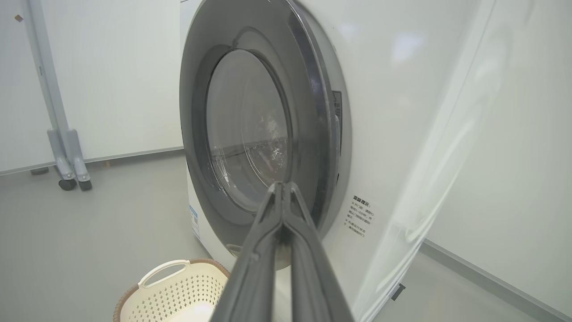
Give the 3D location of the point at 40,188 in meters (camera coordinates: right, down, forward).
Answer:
(-1.054, 0.121, 0.885)

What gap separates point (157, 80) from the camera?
1.06 meters

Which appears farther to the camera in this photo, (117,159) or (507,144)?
(117,159)

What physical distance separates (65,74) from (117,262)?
2.699 ft

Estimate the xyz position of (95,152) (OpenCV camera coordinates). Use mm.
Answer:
(-927, -38, 1038)

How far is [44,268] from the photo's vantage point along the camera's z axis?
0.57 m

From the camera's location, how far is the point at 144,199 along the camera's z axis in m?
0.93

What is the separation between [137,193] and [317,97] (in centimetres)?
103.9

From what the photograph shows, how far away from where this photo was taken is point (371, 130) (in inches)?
8.35

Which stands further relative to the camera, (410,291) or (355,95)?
(410,291)

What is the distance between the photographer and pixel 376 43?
0.19 meters

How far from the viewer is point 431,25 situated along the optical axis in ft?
0.55

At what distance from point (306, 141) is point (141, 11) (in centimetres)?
114.5

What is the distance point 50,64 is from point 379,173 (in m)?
1.29

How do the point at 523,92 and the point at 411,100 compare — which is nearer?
the point at 411,100

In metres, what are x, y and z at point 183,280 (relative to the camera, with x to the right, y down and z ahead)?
(-0.231, 0.271, 0.490)

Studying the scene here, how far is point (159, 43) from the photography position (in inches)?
39.73

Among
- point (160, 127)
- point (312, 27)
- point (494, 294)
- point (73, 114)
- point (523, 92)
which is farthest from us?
point (160, 127)

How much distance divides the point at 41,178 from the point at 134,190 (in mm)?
456

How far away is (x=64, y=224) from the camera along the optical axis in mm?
733

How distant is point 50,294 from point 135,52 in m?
0.95

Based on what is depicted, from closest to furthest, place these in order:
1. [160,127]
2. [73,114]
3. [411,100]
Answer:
[411,100] < [73,114] < [160,127]

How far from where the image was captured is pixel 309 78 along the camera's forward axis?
21.5 centimetres
